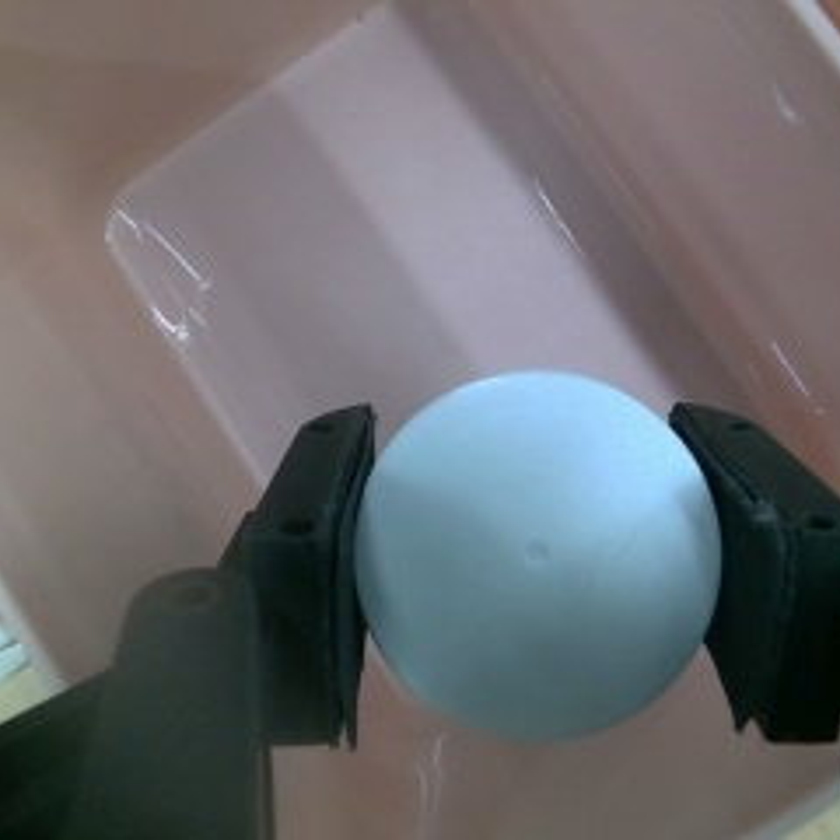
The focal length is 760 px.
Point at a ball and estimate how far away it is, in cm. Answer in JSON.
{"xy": [540, 516], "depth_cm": 8.2}
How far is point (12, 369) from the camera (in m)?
0.162
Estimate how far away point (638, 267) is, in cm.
23.7
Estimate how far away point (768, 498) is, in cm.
7.8
